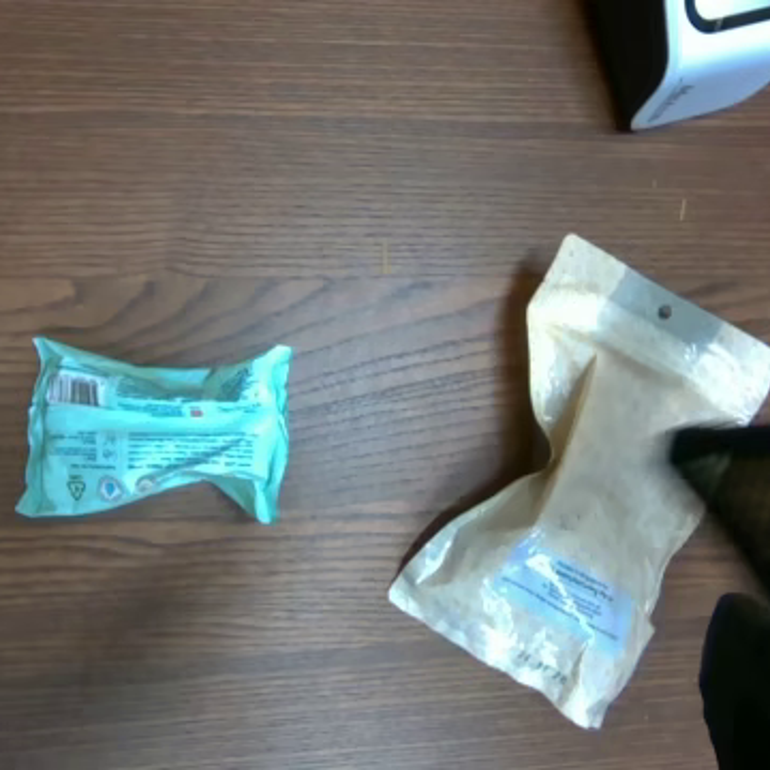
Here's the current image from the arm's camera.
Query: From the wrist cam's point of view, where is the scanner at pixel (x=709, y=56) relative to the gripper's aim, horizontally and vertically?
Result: 0.194 m to the right and 0.069 m up.
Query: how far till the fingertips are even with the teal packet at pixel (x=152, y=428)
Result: About 0.208 m, forward only.
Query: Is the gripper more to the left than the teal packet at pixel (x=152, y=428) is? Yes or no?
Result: No
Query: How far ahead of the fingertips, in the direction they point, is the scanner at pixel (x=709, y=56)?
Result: 0.318 m ahead.
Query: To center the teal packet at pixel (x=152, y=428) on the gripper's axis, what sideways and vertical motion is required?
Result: The gripper should go 0.080 m to the left and 0.086 m down.
